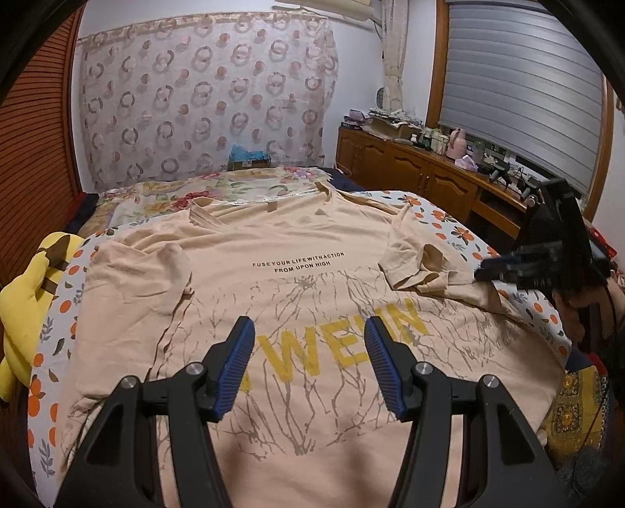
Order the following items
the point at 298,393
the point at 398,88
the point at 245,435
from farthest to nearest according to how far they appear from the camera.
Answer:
the point at 398,88 > the point at 298,393 > the point at 245,435

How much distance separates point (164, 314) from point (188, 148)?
1.976m

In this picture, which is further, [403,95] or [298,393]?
[403,95]

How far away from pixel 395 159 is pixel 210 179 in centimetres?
127.7

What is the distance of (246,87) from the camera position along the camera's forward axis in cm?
156.7

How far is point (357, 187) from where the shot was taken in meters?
1.286

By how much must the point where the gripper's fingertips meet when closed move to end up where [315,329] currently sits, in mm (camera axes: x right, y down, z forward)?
(5, 25, 70)

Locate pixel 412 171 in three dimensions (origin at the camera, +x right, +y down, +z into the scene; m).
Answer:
(0.703, -0.606, 1.466)

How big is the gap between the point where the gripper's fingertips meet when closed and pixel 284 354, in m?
0.066

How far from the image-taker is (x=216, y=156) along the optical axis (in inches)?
71.55

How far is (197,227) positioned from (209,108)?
1.854 meters

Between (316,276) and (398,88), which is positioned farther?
(398,88)

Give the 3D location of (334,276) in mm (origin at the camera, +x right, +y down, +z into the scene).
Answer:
(26, 18, 256)

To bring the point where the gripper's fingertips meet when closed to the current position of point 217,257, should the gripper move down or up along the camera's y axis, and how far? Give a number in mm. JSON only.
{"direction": "up", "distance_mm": 38}

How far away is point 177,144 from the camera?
5.243 feet

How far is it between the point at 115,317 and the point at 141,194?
3.758ft

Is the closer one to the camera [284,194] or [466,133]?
[284,194]

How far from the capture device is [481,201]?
1.059m

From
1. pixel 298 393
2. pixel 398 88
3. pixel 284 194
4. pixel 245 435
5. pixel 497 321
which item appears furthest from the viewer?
pixel 398 88

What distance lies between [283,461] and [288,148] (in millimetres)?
2235

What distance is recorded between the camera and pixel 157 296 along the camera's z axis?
0.209 meters

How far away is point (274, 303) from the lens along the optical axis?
221 mm

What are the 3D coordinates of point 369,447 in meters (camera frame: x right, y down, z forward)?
(0.039, 0.122, 0.118)

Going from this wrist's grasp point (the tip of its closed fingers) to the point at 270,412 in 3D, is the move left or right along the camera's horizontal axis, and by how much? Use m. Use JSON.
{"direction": "left", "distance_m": 0.027}

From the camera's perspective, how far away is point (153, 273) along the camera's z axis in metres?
0.231

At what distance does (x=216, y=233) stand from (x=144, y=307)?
138mm

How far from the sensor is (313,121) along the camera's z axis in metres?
1.946
